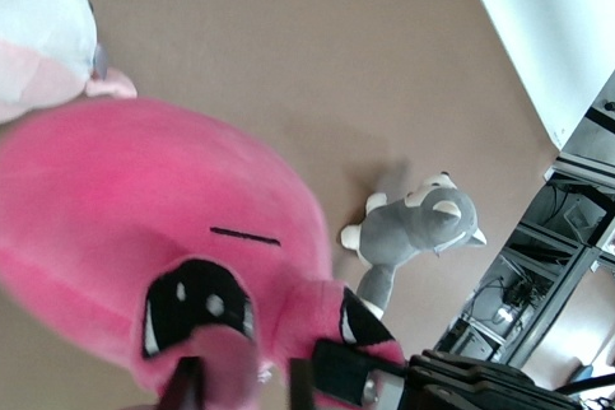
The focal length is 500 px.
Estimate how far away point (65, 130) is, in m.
0.235
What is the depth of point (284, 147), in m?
0.679
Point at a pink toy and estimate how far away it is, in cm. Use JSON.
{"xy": [153, 232], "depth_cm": 22.2}
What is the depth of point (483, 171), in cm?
98.9
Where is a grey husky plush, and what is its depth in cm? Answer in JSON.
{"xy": [433, 219], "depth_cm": 72.2}
